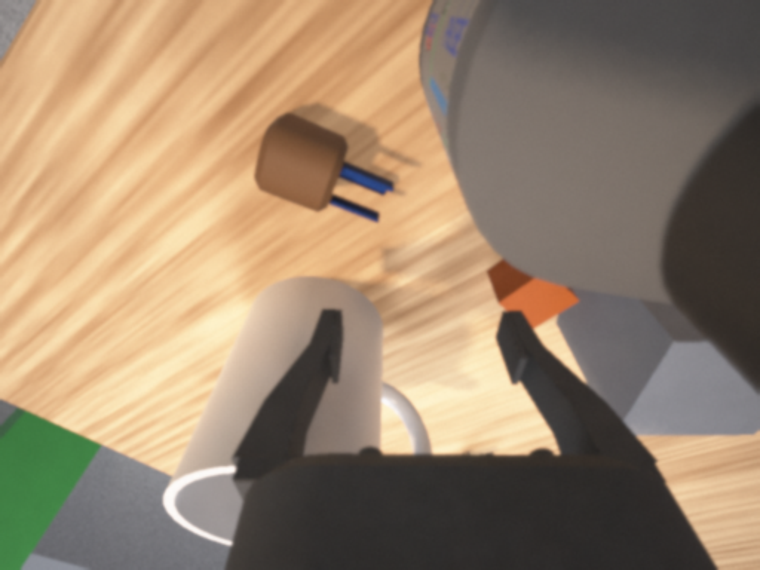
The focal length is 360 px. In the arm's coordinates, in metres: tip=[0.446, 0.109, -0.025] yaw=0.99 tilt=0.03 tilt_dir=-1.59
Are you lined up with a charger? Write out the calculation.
Charger: at (312, 166)
Going straight down, the gripper lands at: (414, 258)
Offset right in the image: about -0.037 m
Offset up in the image: about 0.052 m
Image right, in the arm's axes = (cos(yaw), sin(yaw)) = (cos(0.99), sin(0.99)) = (0.549, 0.836)
Image up, in the arm's axes = (-sin(yaw), cos(yaw)) = (-0.836, 0.549)
Move = offset right * image right + offset up * image up = -0.037 * (0.549, 0.836) + 0.052 * (-0.836, 0.549) = (-0.064, -0.002) m
New position = tip + move = (0.446, 0.109) + (-0.064, -0.002) = (0.382, 0.107) m
Distance to move = sqrt((-0.064)^2 + (-0.002)^2) = 0.064 m
Lined up (within 0.02 m)? 0.064 >= 0.02, so no
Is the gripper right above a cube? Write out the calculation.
Cube: at (529, 293)
Going straight down, the gripper lands at: (414, 258)
Offset right in the image: about 0.045 m
Offset up in the image: about 0.000 m
Image right, in the arm's axes = (cos(yaw), sin(yaw)) = (cos(0.99), sin(0.99)) = (0.549, 0.836)
Image up, in the arm's axes = (-sin(yaw), cos(yaw)) = (-0.836, 0.549)
Move = offset right * image right + offset up * image up = 0.045 * (0.549, 0.836) + 0.000 * (-0.836, 0.549) = (0.025, 0.038) m
New position = tip + move = (0.446, 0.109) + (0.025, 0.038) = (0.471, 0.147) m
Distance to move = sqrt(0.025^2 + 0.038^2) = 0.045 m
Lined up (within 0.02 m)? 0.045 >= 0.02, so no
